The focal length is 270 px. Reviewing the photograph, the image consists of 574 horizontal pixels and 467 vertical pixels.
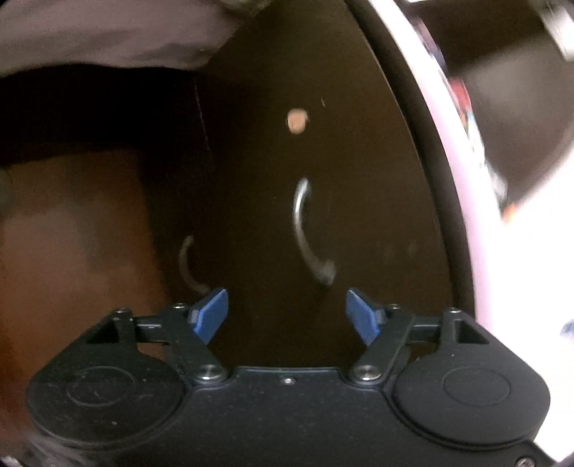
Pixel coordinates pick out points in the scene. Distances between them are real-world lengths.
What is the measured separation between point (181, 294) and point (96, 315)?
0.538ft

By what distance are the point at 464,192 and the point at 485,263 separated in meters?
0.06

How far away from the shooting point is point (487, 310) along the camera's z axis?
0.18 m

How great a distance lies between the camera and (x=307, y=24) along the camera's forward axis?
0.23m

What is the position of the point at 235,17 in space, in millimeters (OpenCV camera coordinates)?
(-71, -291, 256)

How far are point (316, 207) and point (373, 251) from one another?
0.257ft

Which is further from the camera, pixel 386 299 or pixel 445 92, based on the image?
pixel 386 299

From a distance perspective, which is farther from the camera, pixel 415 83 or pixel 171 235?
pixel 171 235

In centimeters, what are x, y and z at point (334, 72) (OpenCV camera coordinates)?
(4.6, -17.3, 23.5)

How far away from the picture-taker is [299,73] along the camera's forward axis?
0.860 feet

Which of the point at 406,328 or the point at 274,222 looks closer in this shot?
the point at 406,328

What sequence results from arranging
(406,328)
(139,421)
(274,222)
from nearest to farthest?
(139,421) → (406,328) → (274,222)

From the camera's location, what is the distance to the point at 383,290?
0.854 feet

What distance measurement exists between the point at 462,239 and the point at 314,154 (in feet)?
0.56

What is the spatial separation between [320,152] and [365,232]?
0.315 feet

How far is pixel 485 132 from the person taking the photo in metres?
0.41

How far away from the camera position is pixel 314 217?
11.71 inches

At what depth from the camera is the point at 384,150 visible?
0.23 metres

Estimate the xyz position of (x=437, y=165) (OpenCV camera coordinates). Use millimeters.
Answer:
(124, -64, 194)

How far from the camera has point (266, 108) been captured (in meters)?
0.30

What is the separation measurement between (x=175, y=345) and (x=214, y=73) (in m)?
0.41

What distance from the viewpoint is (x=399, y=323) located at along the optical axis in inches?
3.37

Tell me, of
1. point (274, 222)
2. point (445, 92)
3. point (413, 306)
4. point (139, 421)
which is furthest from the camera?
point (274, 222)
